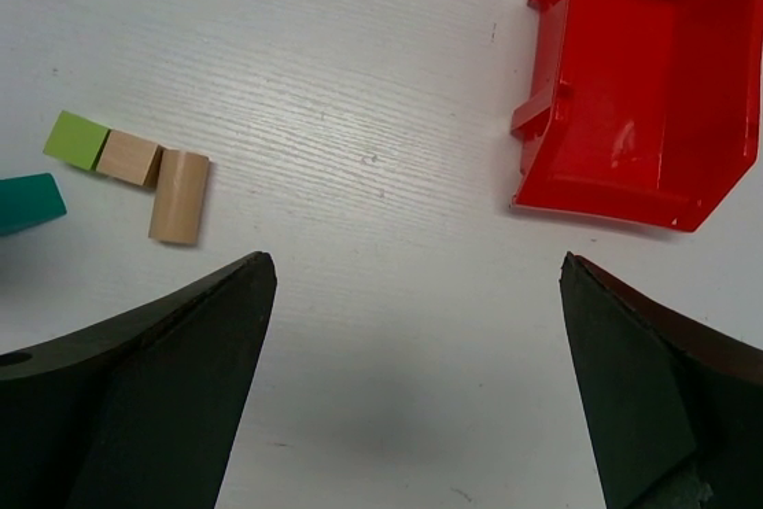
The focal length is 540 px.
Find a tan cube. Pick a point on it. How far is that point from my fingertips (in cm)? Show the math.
Where the fingertips would meet: pixel (416, 267), depth: about 14.9 cm
Tan cube: pixel (131, 158), depth: about 28.6 cm
Ahead = object depth - fingertip depth = 28.6 - 14.9 = 13.7 cm
Right of the fingertips: about -15.9 cm
Down from the fingertips: about -4.3 cm
Distance = sqrt(ahead^2 + right^2 + down^2) = sqrt(13.7^2 + (-15.9)^2 + (-4.3)^2) = 21.4 cm
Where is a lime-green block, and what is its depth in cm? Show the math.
Pixel: (76, 139)
Edges: (51, 131), (100, 150)
Size in the image = sqrt((100 - 51)^2 + (150 - 131)^2) = 53 px
Real size: about 2.6 cm
Depth = focal length * real size / size in the image = 540 * 2.6 / 53 = 26.5 cm
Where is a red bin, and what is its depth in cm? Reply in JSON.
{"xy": [645, 62], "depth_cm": 36.5}
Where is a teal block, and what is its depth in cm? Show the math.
Pixel: (28, 203)
Edges: (23, 178), (34, 226)
Size in the image = sqrt((34 - 23)^2 + (226 - 178)^2) = 49 px
Real size: about 2.7 cm
Depth = focal length * real size / size in the image = 540 * 2.7 / 49 = 29.8 cm
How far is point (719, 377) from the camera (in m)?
0.069
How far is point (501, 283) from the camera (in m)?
0.343
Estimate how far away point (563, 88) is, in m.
0.275
